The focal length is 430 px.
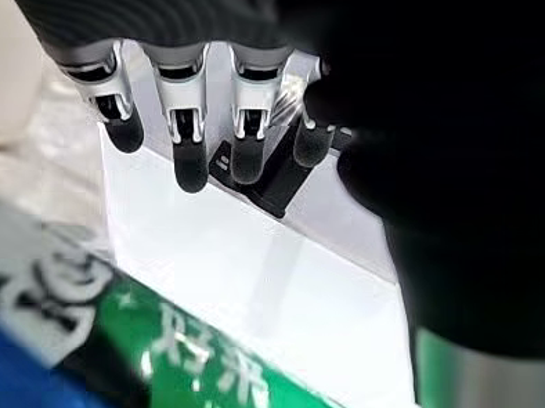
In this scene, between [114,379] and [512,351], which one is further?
[114,379]

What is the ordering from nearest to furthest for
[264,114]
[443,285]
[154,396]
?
[443,285] < [154,396] < [264,114]

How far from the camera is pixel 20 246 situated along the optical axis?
0.127m

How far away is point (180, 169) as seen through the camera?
0.175 m

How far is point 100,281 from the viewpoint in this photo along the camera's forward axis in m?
0.120

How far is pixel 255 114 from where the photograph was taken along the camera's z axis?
0.551 feet

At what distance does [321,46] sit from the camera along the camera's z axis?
6.3 centimetres

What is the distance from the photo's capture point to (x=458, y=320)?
0.068 meters

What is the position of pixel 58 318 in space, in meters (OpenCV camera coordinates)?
(-0.057, 0.031, 0.110)

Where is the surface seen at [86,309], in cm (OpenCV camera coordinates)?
(-5.0, 2.9, 11.3)

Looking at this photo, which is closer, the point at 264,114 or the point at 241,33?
the point at 241,33

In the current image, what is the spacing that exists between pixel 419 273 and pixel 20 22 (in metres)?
0.201

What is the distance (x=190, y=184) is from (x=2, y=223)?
71 mm

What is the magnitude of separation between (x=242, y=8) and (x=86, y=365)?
9.8 cm

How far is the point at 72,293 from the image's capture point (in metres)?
0.113

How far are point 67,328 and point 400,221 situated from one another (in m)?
0.092

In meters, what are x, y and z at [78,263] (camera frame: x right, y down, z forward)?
(-0.058, 0.018, 0.124)

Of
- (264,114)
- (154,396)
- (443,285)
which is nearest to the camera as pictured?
(443,285)

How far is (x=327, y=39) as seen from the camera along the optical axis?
0.062 metres

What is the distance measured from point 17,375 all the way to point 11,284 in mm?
25

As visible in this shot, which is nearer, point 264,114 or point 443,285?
point 443,285

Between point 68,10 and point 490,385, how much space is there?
0.097 meters

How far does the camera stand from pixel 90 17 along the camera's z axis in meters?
0.081
